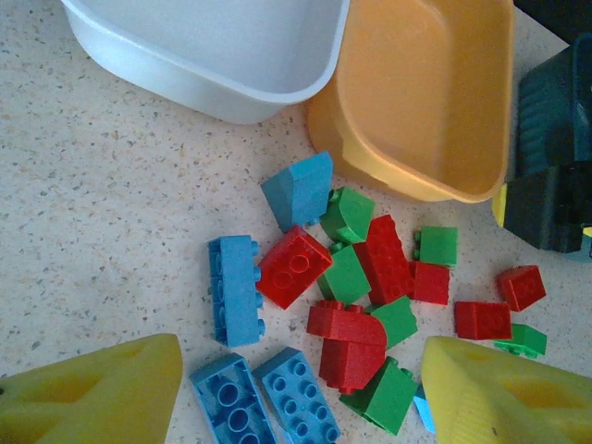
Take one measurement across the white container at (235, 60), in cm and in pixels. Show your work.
Real size ≈ 14.1 cm
Opposite edges: (96, 61), (336, 61)
Size in pixels = 336 − 96 = 240 px
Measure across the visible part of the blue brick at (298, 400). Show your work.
Real size ≈ 3.1 cm
Opposite edges: (275, 413), (319, 389)
Size in pixels = √((319 − 275)² + (413 − 389)²) = 50 px
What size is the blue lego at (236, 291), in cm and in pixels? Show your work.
Real size ≈ 6.3 cm
Opposite edges: (233, 236), (240, 345)
Size in pixels = √((240 − 233)² + (345 − 236)²) = 109 px
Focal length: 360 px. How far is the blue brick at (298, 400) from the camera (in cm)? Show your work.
Depth = focal length × real size ÷ size in pixels = 360 × 3.1 ÷ 50 = 22.3 cm
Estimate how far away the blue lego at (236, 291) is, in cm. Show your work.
Depth = focal length × real size ÷ size in pixels = 360 × 6.3 ÷ 109 = 20.8 cm
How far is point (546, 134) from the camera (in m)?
0.36
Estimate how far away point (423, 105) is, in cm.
34.4
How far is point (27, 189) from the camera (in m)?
0.20
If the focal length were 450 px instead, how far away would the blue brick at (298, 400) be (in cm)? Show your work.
Depth = focal length × real size ÷ size in pixels = 450 × 3.1 ÷ 50 = 27.9 cm
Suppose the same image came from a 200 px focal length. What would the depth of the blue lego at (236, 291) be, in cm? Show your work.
Depth = focal length × real size ÷ size in pixels = 200 × 6.3 ÷ 109 = 11.6 cm
